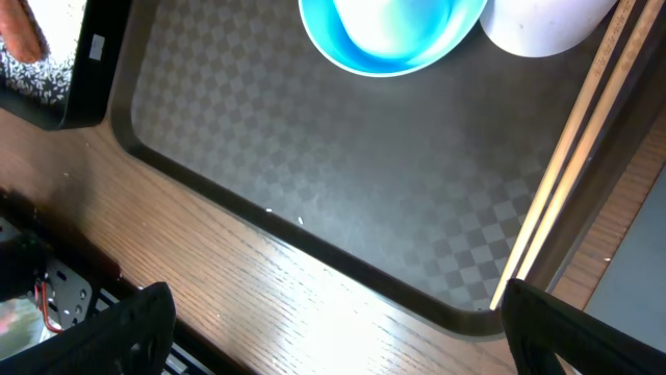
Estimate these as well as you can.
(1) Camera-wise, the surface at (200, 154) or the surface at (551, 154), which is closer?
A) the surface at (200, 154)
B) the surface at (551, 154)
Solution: B
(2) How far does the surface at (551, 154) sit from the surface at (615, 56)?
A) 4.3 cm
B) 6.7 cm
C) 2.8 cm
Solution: B
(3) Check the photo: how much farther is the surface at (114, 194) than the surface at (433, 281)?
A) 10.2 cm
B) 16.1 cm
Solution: A
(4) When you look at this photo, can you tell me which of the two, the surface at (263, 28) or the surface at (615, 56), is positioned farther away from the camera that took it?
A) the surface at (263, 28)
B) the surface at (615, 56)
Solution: A
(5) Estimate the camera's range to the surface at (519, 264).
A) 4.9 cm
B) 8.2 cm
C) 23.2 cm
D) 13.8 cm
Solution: C
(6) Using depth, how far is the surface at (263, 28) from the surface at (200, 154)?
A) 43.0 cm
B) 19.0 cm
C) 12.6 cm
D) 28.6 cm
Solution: C
